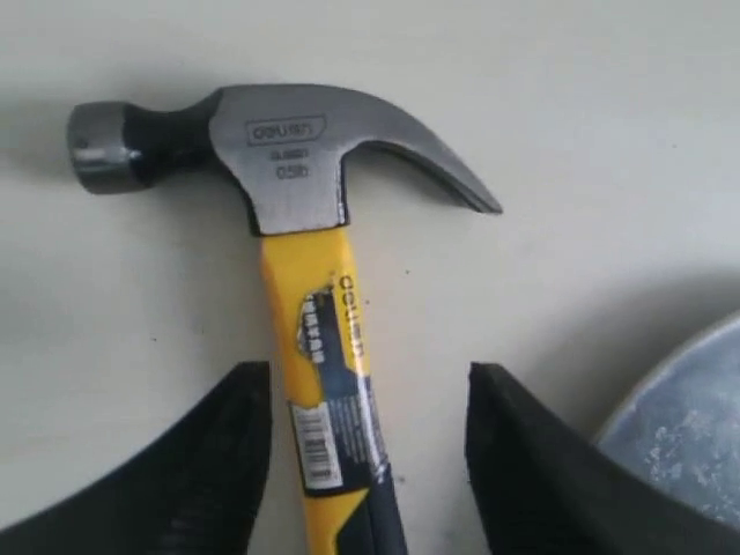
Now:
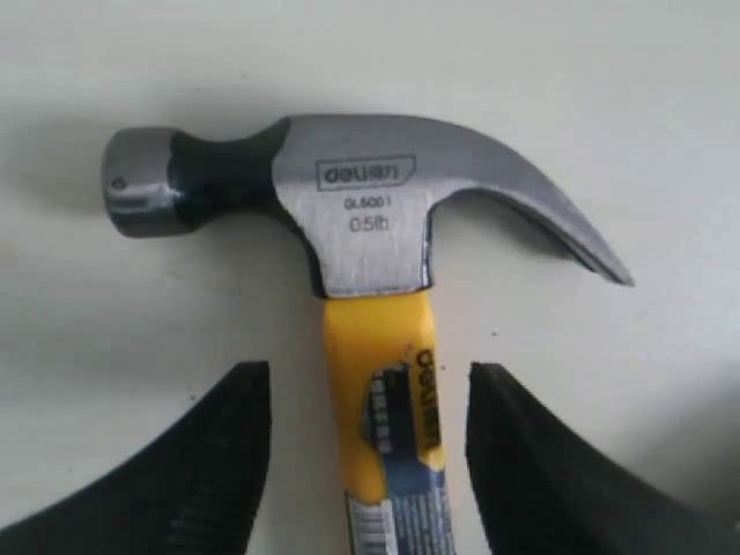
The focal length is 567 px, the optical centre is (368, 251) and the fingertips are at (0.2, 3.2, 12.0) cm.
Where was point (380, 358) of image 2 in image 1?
[309, 284]
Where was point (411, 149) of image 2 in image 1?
[321, 110]
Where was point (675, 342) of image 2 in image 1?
[551, 268]
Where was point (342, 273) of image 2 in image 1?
[273, 214]
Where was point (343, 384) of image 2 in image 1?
[280, 307]
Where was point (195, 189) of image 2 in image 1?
[147, 150]
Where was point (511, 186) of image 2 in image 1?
[402, 138]
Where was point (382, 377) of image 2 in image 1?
[312, 299]
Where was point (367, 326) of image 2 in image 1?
[296, 257]
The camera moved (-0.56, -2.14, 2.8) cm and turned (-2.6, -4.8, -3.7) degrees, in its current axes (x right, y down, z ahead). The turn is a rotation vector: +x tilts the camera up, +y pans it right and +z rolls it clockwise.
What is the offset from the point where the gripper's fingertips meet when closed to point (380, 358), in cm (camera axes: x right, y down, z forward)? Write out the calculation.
Same point in image 1: (309, 284)
Lens distortion: small
With the camera's turn undone = (309, 284) rotated by (2.6, 4.8, 3.7) degrees = (356, 256)
Shift in y = 256 − 358 = -102 px
Pixels from centre = 256 − 251 = 5 px
Depth = (focal length × move down − pixels from centre × move ahead) ÷ shift = (567 × (-2.14) − 5 × 2.8) ÷ (-102) = (-1213.38 − 14) ÷ (-102) = -1227.38 ÷ (-102) = 12.0 cm
Right of the camera = (x − centre x) × depth ÷ focal length = (380 − 368) × 12.0 ÷ 567 = 0.3 cm
Down from the camera = (y − centre y) × depth ÷ focal length = (358 − 251) × 12.0 ÷ 567 = 2.3 cm
From the fingertips = (right, down, depth) − fingertips = (0.3, 2.3, 12.0) − (0.2, 3.2, 12.0) = (0.1, -0.9, 0.0) cm
Between the fingers? yes
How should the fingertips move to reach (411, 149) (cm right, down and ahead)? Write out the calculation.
Same point in image 1: (321, 110)
Lens distortion: small
With the camera's turn undone = (321, 110) rotated by (2.6, 4.8, 3.7) degrees = (378, 82)
Shift in y = 82 − 149 = -67 px
Pixels from centre = 82 − 251 = -169 px
Depth = (focal length × move down − pixels from centre × move ahead) ÷ shift = (567 × (-2.14) − (-169) × 2.8) ÷ (-67) = (-1213.38 − (-473.2)) ÷ (-67) = -740.18 ÷ (-67) = 11.0 cm
Right of the camera = (x − centre x) × depth ÷ focal length = (411 − 368) × 11.0 ÷ 567 = 0.8 cm
Down from the camera = (y − centre y) × depth ÷ focal length = (149 − 251) × 11.0 ÷ 567 = -2.0 cm
From the fingertips = (right, down, depth) − fingertips = (0.8, -2.0, 11.0) − (0.2, 3.2, 12.0) = (0.6, -5.2, -1.0) cm
Between the fingers? no
